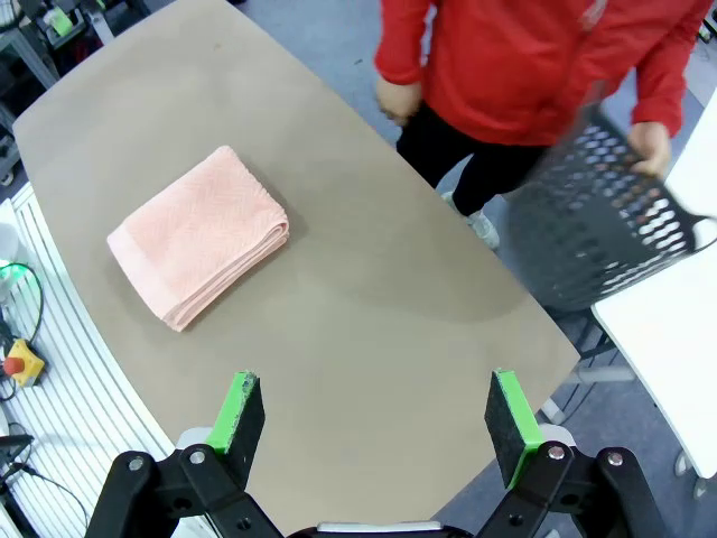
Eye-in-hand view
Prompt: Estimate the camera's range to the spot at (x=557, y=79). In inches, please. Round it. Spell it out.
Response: twenty-one inches

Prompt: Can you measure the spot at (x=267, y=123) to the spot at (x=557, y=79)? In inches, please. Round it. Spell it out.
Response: twenty inches

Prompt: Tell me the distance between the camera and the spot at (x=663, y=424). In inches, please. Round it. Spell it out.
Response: fifty-nine inches

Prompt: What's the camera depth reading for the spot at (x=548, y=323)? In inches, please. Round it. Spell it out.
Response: twenty-five inches

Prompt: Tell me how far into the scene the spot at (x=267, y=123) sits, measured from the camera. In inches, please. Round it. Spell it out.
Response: twenty-seven inches

